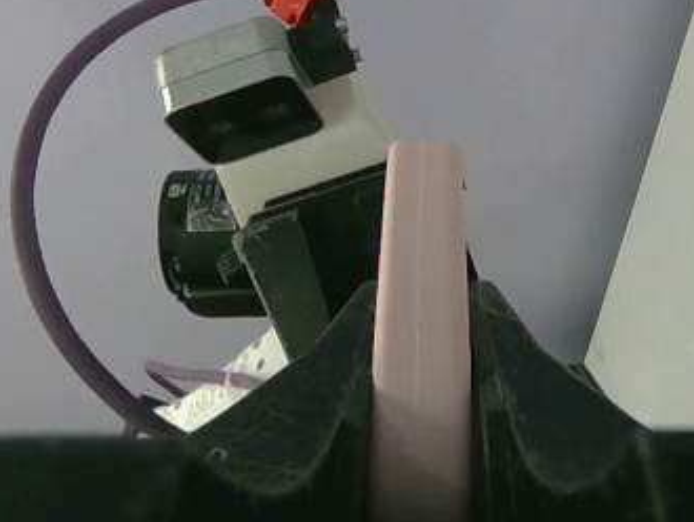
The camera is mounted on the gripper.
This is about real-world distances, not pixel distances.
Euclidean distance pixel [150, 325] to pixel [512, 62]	45.8 cm
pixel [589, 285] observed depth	92.8 cm
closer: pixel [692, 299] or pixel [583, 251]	Pixel [692, 299]
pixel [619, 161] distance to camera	87.4 cm
